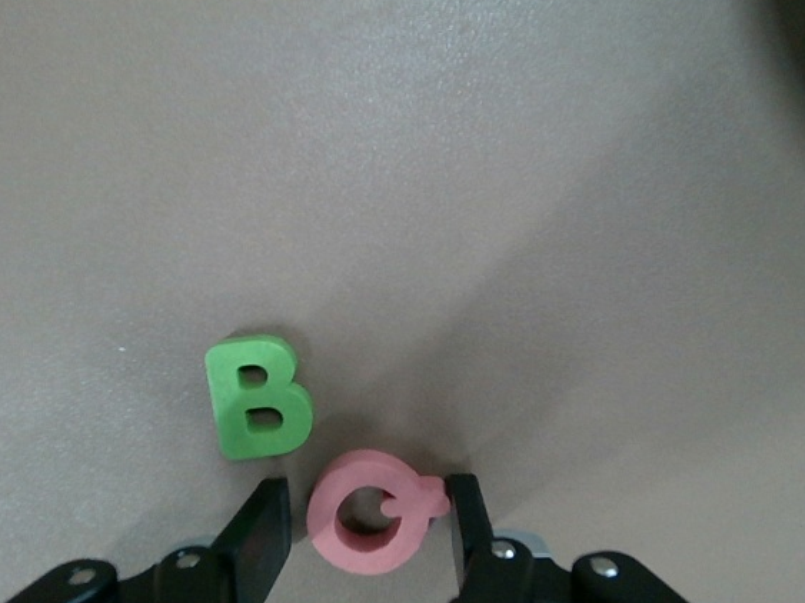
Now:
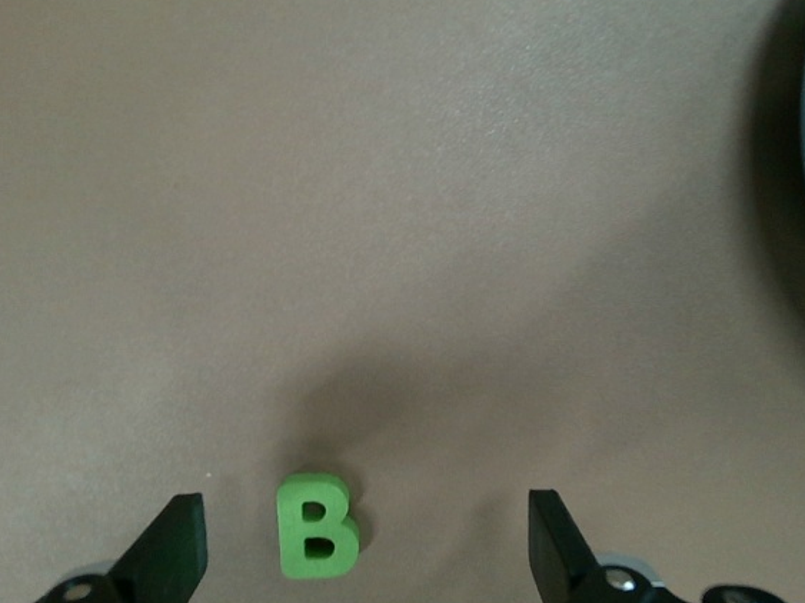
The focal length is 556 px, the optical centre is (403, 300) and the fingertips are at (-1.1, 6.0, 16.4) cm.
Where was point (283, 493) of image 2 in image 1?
[214, 357]
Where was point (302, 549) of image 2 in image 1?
[243, 422]
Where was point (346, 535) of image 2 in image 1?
[296, 402]
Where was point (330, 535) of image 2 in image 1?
[276, 404]
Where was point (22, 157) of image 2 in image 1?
out of view
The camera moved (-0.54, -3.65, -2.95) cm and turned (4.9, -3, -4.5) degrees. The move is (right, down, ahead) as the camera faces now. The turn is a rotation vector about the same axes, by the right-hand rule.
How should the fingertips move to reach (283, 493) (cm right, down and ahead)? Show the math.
Same point in image 1: (214, 357)
Lens distortion: small
With the camera's turn undone = (214, 357) rotated by (-4.9, 3, 4.5) degrees = (238, 390)
Disparity in y = 390 − 493 = -103 px
Pixels from centre = 390 − 300 = 90 px
Depth = (focal length × move down − pixels from centre × move ahead) / disparity = (556 × (-3.65) − 90 × (-2.95)) / (-103) = (-2029.4 − (-265.5)) / (-103) = -1763.9 / (-103) = 17.1 cm
Right of the camera = (x − centre x) × depth / focal length = (283 − 403) × 17.1 / 556 = -3.7 cm
Down from the camera = (y − centre y) × depth / focal length = (493 − 300) × 17.1 / 556 = 5.9 cm
From the fingertips = (right, down, depth) − fingertips = (-3.7, 5.9, 17.1) − (-1.1, 6.0, 16.4) = (-2.6, -0.1, 0.7) cm
Between the fingers? maybe
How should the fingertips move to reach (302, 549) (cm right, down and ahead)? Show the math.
Same point in image 1: (243, 422)
Lens distortion: small
With the camera's turn undone = (243, 422) rotated by (-4.9, 3, 4.5) degrees = (260, 459)
Disparity in y = 459 − 549 = -90 px
Pixels from centre = 459 − 300 = 159 px
Depth = (focal length × move down − pixels from centre × move ahead) / disparity = (556 × (-3.65) − 159 × (-2.95)) / (-90) = (-2029.4 − (-469.05)) / (-90) = -1560.35 / (-90) = 17.3 cm
Right of the camera = (x − centre x) × depth / focal length = (302 − 403) × 17.3 / 556 = -3.1 cm
Down from the camera = (y − centre y) × depth / focal length = (549 − 300) × 17.3 / 556 = 7.7 cm
From the fingertips = (right, down, depth) − fingertips = (-3.1, 7.7, 17.3) − (-1.1, 6.0, 16.4) = (-2.0, 1.7, 0.9) cm
Between the fingers? no
